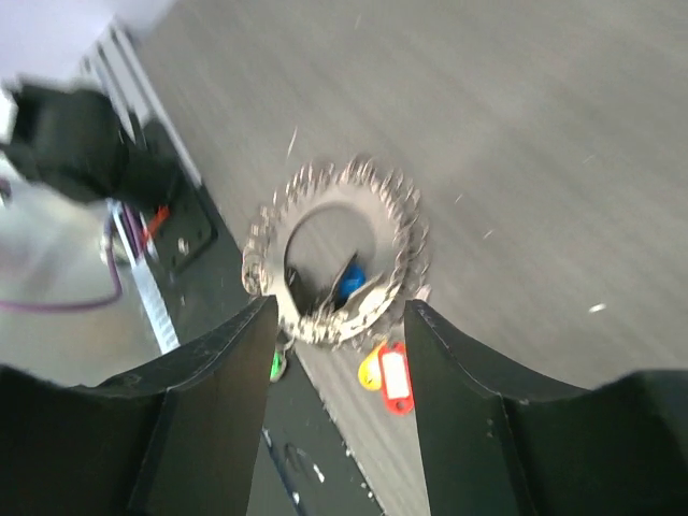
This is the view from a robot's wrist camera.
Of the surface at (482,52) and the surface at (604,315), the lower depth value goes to the surface at (604,315).
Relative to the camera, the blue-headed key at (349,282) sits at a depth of 32 centimetres.
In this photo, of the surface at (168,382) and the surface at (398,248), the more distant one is the surface at (398,248).
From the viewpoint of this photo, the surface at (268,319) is 13 centimetres away.
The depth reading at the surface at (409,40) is 35 centimetres.
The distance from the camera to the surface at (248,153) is 41 centimetres.
